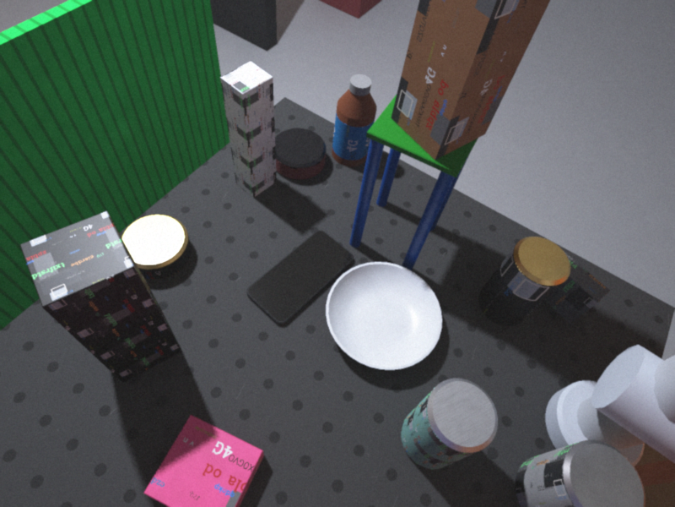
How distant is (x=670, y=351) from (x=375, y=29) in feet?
6.12

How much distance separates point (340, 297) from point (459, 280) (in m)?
0.17

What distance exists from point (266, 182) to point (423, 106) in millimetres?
310

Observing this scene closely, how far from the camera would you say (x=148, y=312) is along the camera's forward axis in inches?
17.01

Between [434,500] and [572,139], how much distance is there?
1881 millimetres

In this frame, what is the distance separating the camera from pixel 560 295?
59.4 centimetres

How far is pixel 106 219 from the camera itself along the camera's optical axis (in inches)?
15.44

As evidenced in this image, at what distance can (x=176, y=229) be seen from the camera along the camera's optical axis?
589 millimetres

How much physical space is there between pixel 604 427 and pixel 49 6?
8.778 feet

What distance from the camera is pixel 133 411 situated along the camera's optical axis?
497mm

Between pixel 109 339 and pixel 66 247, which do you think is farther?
pixel 109 339

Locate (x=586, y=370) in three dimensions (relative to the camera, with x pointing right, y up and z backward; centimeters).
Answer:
(31.9, -15.0, -57.3)

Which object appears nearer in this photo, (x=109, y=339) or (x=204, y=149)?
(x=109, y=339)

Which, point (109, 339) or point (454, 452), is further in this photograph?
point (109, 339)

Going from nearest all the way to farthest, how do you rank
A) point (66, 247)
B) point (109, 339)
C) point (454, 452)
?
point (66, 247) < point (454, 452) < point (109, 339)

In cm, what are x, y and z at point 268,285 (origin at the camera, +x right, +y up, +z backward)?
(-9.0, -4.2, -58.7)

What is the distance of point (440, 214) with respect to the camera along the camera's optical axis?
2.090 ft

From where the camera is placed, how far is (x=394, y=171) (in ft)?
2.04

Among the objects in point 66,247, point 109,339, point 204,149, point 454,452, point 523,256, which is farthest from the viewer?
point 204,149

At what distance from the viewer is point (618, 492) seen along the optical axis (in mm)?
396

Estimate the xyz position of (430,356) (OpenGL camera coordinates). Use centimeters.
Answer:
(11.7, -12.9, -56.4)

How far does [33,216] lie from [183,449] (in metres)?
0.46

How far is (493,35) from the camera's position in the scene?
344mm
